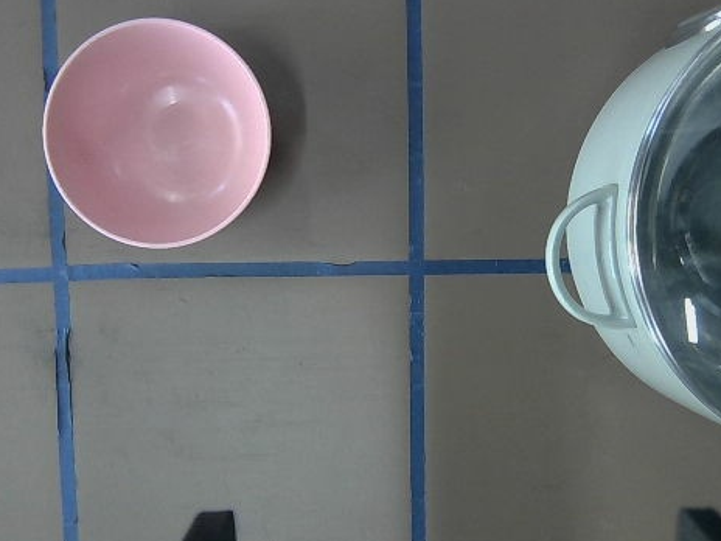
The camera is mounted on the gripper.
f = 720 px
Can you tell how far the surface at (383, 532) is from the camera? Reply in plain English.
Depth: 49.9cm.
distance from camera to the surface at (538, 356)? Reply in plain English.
Depth: 48.4cm.
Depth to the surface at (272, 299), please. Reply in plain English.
49.1cm.
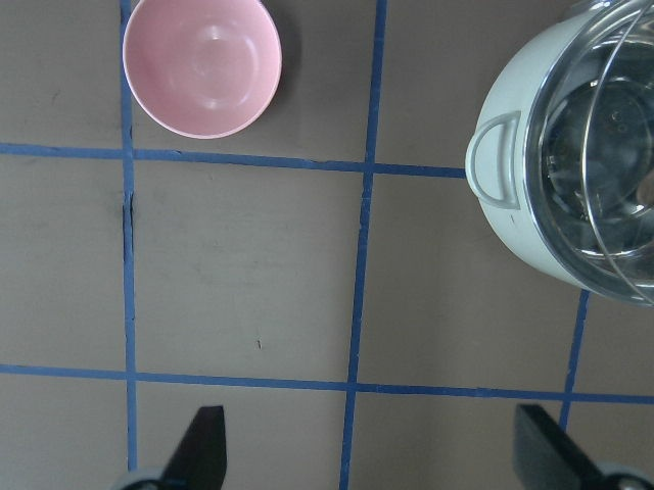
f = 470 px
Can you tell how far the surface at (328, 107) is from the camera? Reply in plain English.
Depth: 46.4cm.
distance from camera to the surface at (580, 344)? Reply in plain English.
Depth: 51.2cm.
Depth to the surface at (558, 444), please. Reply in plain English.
12.0cm.
